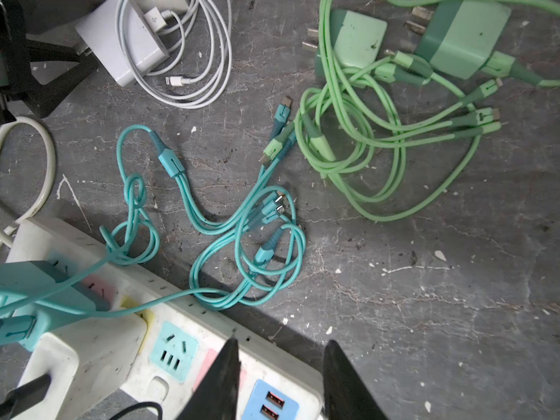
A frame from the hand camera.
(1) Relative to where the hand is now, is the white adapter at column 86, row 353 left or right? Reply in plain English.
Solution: Compared with the jaws, the white adapter at column 86, row 353 is off to the left.
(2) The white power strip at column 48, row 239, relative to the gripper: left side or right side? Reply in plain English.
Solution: The white power strip at column 48, row 239 is positioned to the gripper's left.
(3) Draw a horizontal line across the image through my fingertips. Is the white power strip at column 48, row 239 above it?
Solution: Yes.
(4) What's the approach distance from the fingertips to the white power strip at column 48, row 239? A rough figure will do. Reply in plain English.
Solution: The axial distance from the jaws to the white power strip at column 48, row 239 is 12 centimeters.
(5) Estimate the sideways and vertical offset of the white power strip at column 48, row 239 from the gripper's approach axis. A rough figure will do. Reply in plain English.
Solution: The alignment correction needed for the white power strip at column 48, row 239 in the gripper frame is 21 centimeters to the left and 3 centimeters down.
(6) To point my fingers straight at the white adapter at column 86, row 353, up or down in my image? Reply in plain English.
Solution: To line up on the white adapter at column 86, row 353, the camera view shows the gripper should go down.
